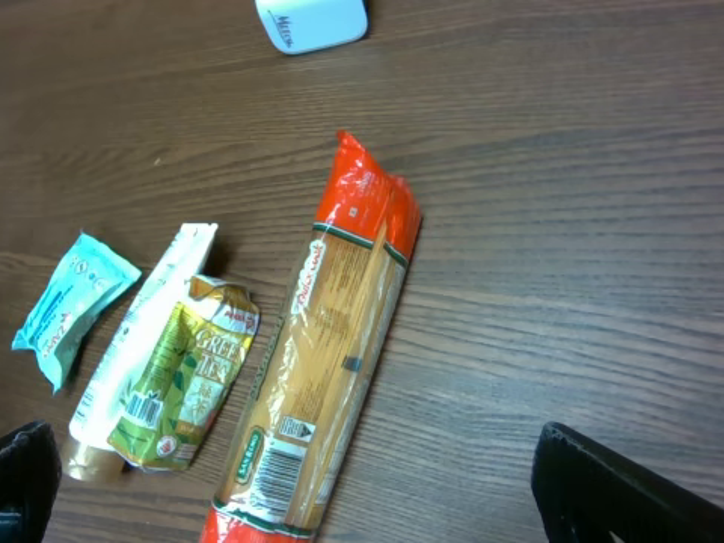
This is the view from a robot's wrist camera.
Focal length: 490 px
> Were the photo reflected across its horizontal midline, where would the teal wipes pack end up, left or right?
Left
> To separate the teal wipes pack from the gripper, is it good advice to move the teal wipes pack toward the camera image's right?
No
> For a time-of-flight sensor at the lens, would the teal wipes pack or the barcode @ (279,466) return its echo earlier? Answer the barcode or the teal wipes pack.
The barcode
